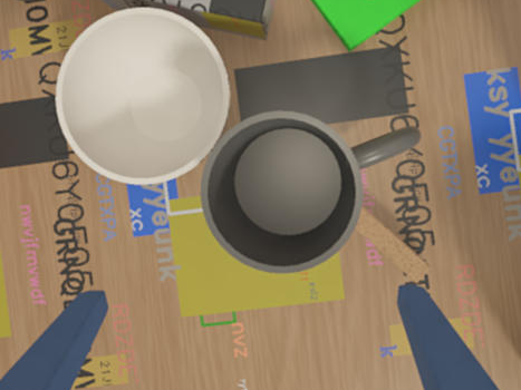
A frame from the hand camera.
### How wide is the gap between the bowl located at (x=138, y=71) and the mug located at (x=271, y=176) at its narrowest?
0.6 cm

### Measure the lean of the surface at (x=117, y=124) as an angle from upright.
40 degrees

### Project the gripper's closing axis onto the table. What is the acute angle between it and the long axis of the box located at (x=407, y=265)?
43 degrees

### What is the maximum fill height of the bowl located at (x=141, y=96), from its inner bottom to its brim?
4.0 cm

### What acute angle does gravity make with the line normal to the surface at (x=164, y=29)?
70 degrees

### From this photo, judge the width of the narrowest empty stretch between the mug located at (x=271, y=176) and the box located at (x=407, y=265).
0.5 cm

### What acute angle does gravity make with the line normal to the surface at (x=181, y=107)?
0 degrees

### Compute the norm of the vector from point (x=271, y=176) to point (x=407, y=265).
9.1 cm

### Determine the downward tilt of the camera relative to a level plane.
82 degrees

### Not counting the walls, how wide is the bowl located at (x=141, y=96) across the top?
8.3 cm

